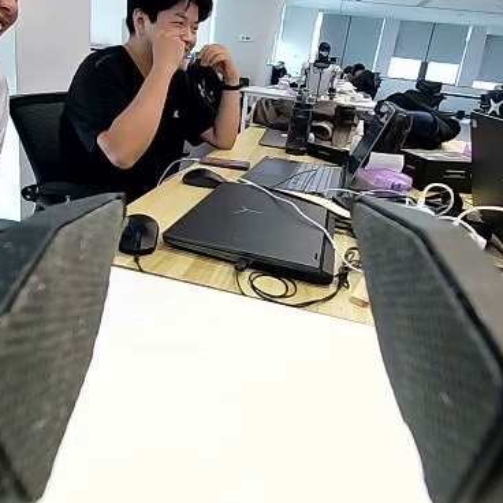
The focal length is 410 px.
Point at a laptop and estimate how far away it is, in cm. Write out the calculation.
Pixel: (279, 235)
Edge pixels: (190, 210), (333, 249)
Span in the image = sqrt((333 - 190)^2 + (249 - 210)^2) = 148 px
Real span ≈ 27.6 cm
Distance = focal length * real span / span in the image = 410 * 27.6 / 148 = 76.5 cm
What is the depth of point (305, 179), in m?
1.089
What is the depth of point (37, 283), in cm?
6.3
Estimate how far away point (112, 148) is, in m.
0.906
